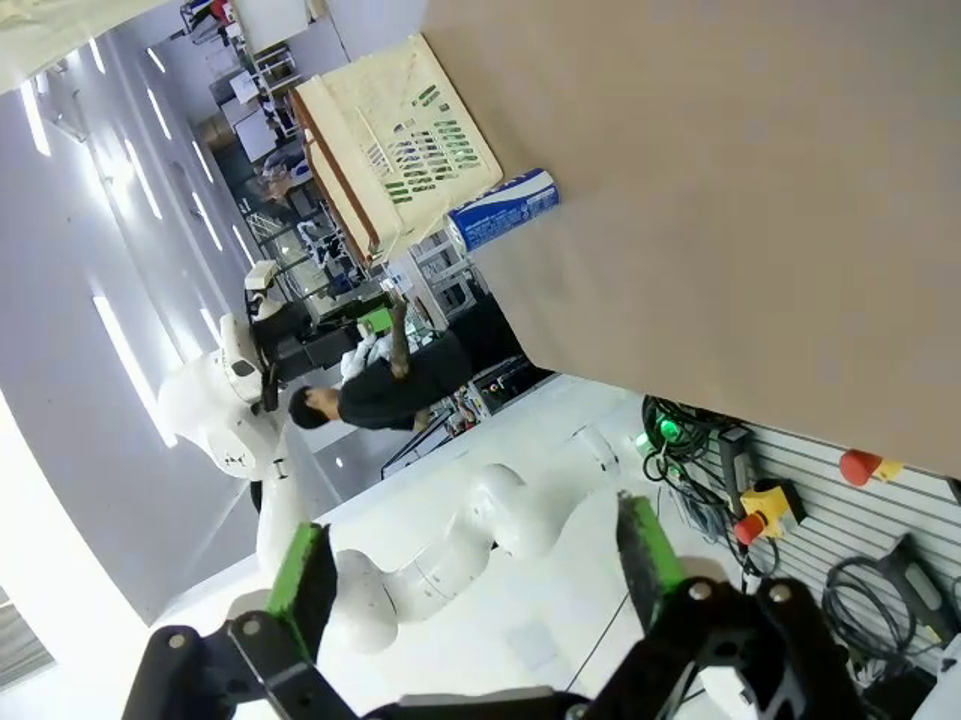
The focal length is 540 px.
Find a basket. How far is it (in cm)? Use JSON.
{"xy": [398, 141], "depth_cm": 67.3}
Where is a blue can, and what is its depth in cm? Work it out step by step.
Pixel: (503, 209)
Edge pixels: (496, 190), (516, 227)
Size in the image = √((516 − 496)² + (227 − 190)²) = 42 px
Actual size ≈ 4.8 cm
Distance from the camera = focal length × actual size ÷ size in the image = 540 × 4.8 ÷ 42 = 61.7 cm
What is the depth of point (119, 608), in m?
1.797
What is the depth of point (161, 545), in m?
2.390
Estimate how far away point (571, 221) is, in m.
0.619
